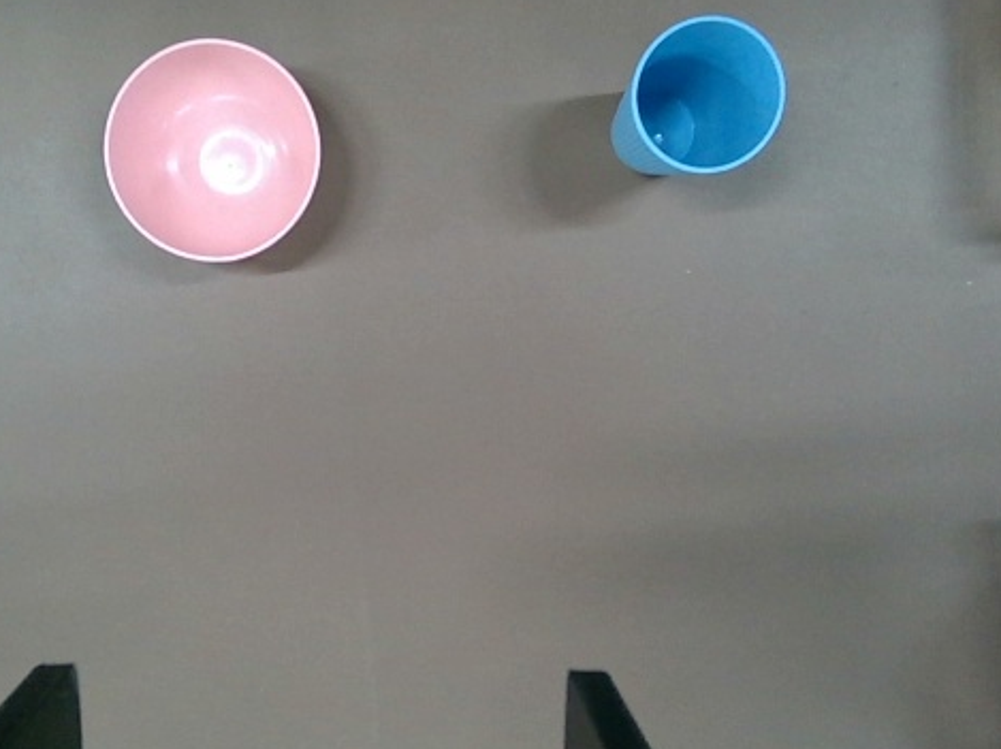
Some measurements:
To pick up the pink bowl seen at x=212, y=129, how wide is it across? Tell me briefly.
In reality, the pink bowl seen at x=212, y=129 is 13.6 cm wide.

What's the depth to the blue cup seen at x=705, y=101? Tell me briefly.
In this image, the depth of the blue cup seen at x=705, y=101 is roughly 52.0 cm.

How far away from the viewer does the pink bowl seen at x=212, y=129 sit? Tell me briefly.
From the lens, the pink bowl seen at x=212, y=129 is about 54.7 cm away.

